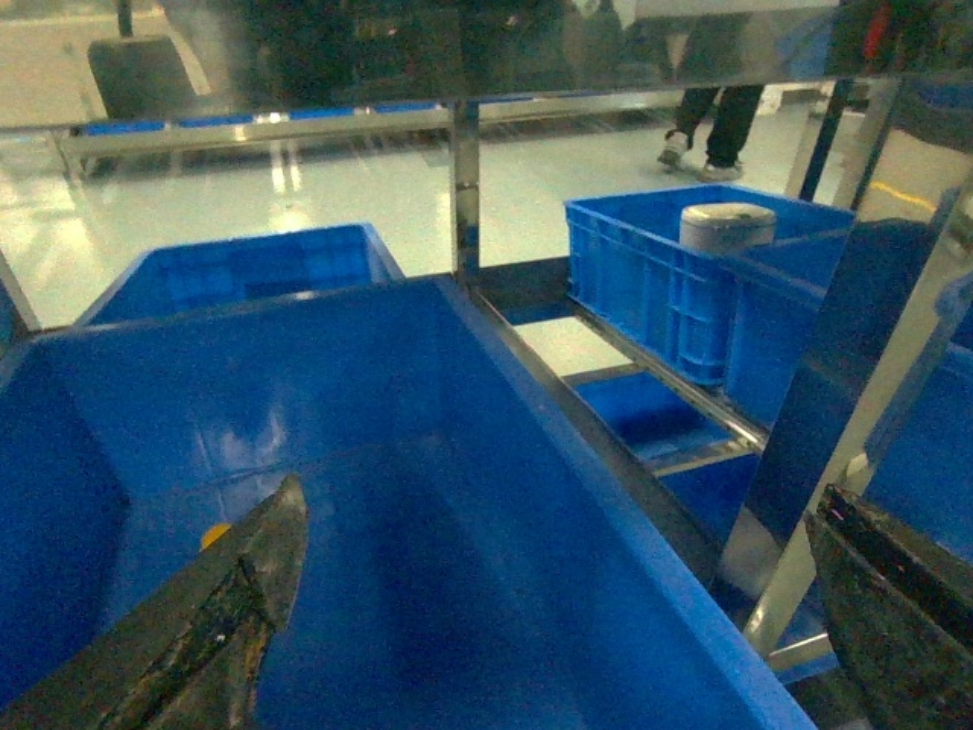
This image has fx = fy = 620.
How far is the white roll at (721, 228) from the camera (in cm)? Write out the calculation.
Real span ≈ 13.9 cm
Edges: (680, 228), (774, 228)
Span in the image = 774 − 680 = 94 px
Depth = focal length × real span / span in the image = 620 × 13.9 / 94 = 91.7 cm
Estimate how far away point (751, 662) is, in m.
0.226
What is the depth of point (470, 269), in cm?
100.0
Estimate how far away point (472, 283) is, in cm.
101.5
